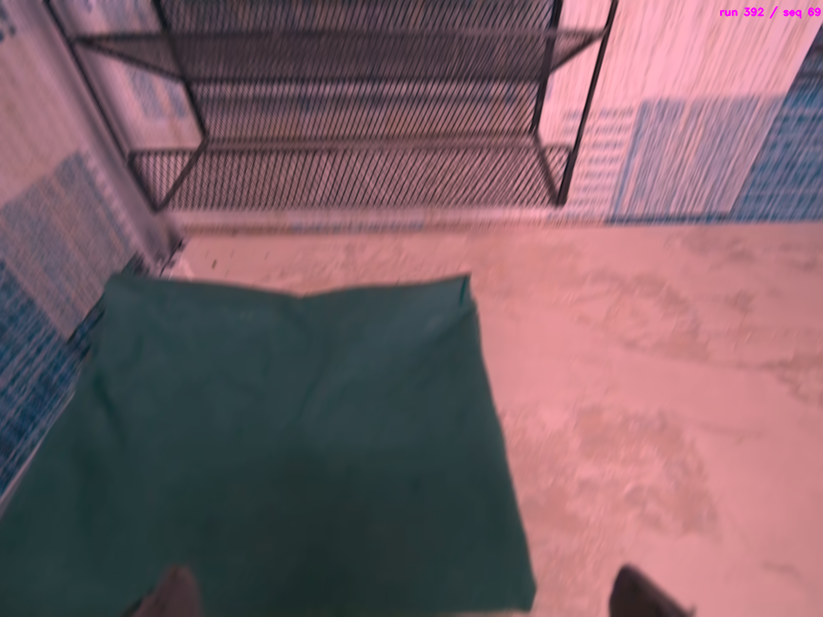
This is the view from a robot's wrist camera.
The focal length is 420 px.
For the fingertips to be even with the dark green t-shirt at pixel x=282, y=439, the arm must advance 0.148 m.
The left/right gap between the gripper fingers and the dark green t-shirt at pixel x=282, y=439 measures 0.073 m to the left.
